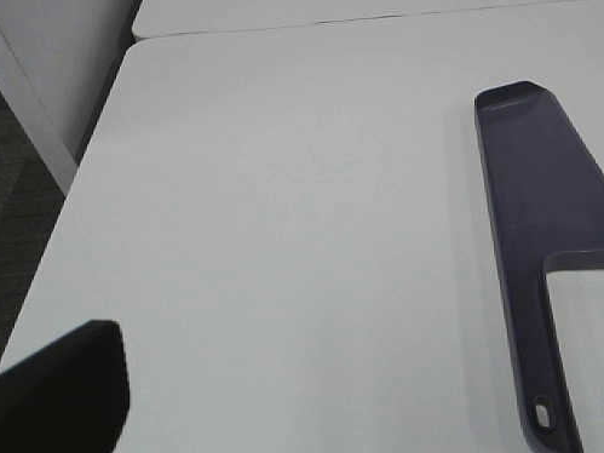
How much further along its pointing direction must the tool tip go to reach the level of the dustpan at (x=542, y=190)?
~0.369 m

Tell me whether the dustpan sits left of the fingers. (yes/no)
no

